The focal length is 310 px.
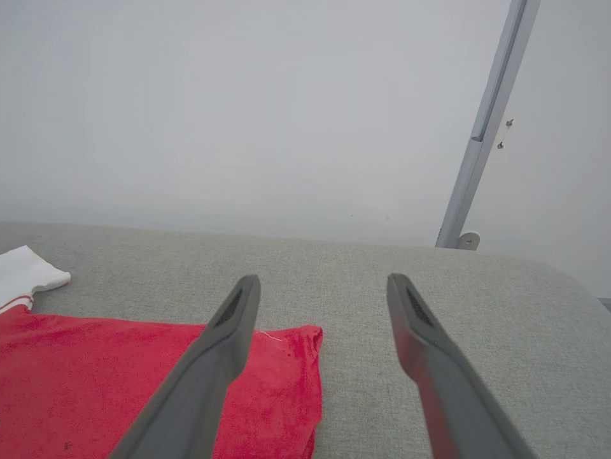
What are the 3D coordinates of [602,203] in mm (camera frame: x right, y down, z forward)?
(606, -54, 606)

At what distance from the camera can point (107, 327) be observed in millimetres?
289

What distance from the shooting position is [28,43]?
461mm

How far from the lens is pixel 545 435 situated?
22.3 centimetres

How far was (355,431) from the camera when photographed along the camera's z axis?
0.734ft

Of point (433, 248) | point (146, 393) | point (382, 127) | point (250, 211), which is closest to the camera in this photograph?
point (146, 393)

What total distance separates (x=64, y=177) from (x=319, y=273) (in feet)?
1.736

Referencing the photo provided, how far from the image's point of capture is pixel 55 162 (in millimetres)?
570

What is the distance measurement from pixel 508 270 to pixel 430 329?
0.382 meters

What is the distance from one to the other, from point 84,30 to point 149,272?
0.374m

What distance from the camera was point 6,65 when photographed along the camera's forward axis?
48.0 cm

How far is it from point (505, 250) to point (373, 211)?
0.330 metres

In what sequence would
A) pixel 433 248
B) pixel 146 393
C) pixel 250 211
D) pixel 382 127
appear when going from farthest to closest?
pixel 250 211 → pixel 382 127 → pixel 433 248 → pixel 146 393

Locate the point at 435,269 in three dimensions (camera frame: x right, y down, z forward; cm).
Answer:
(15.9, 4.9, 38.1)

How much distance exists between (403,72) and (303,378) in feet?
1.453

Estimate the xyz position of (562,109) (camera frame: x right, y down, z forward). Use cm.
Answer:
(44.7, -20.8, 51.8)

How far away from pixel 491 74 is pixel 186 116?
496mm

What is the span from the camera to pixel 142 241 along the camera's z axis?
0.423 m

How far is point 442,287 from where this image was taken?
35.4 centimetres

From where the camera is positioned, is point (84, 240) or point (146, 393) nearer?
point (146, 393)

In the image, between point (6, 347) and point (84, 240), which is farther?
point (84, 240)

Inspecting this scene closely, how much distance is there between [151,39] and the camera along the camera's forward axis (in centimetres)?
45.5

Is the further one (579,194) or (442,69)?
(579,194)
